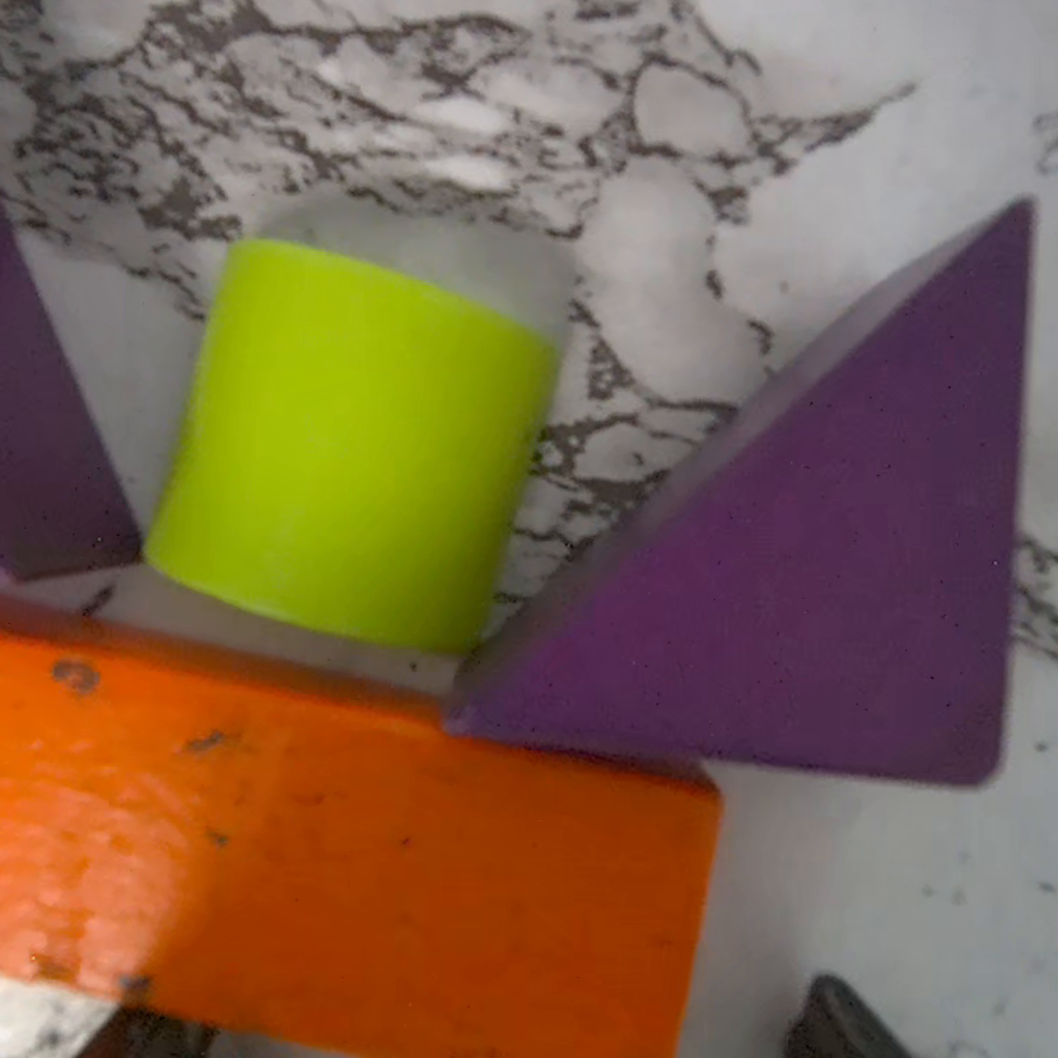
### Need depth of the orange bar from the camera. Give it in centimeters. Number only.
8.3

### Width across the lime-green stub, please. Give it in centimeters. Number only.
3.1

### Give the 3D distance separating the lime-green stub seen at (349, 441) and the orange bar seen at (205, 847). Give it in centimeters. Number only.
3.6

